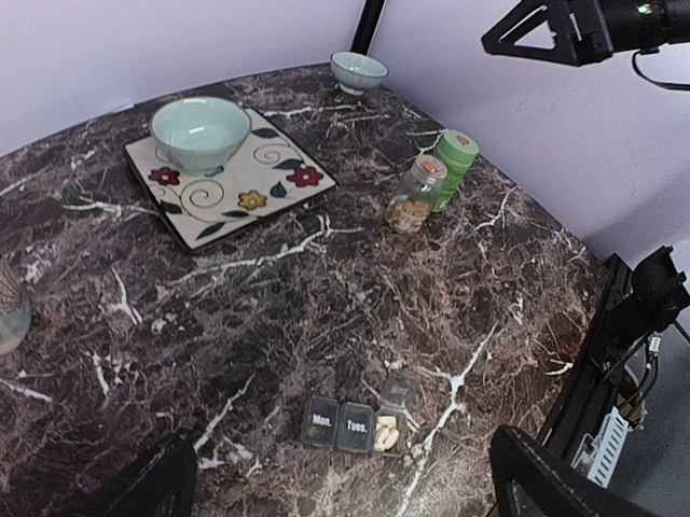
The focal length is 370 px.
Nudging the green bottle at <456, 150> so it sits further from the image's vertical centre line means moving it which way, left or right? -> right
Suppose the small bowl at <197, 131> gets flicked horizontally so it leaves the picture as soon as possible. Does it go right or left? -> left
